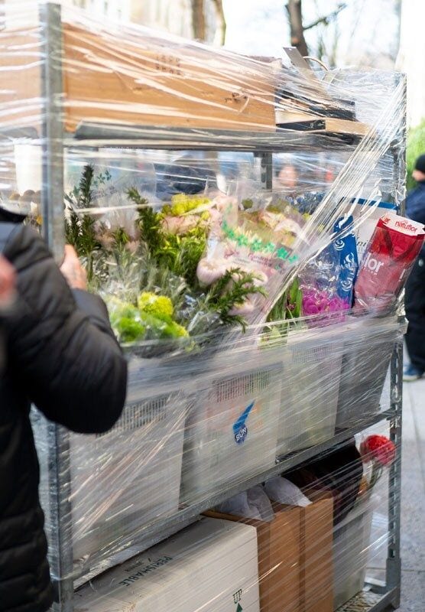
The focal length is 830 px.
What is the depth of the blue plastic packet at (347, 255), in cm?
259.0
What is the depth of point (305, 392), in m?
2.400
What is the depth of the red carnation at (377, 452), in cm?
284.4
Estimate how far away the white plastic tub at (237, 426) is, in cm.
209.4
